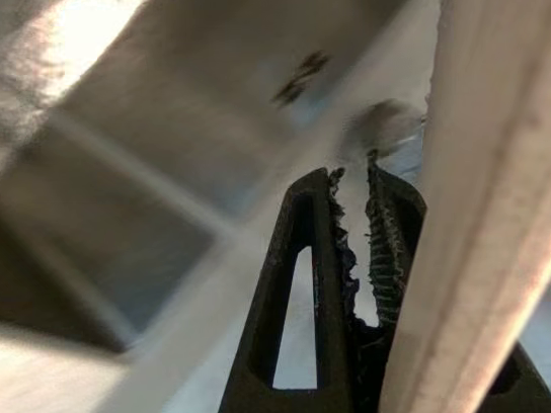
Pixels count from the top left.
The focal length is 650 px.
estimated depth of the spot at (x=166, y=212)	52.5cm
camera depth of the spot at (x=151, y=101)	55.2cm
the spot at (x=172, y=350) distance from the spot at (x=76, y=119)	21.3cm
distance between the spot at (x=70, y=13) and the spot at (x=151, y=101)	9.5cm
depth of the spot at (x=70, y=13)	53.5cm
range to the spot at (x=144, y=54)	56.5cm
